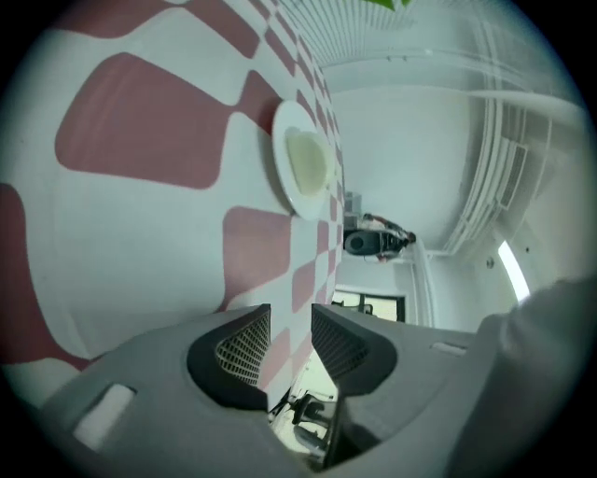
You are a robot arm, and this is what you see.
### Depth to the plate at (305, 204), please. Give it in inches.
It's 6.7in away.

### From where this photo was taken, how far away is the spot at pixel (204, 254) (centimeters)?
Roughly 7.3cm.

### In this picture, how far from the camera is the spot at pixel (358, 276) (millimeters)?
Maybe 3035mm.

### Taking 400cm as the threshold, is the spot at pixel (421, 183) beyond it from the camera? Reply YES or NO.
NO

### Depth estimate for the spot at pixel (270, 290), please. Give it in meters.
0.130m or so.

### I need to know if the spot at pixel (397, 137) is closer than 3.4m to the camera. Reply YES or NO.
YES

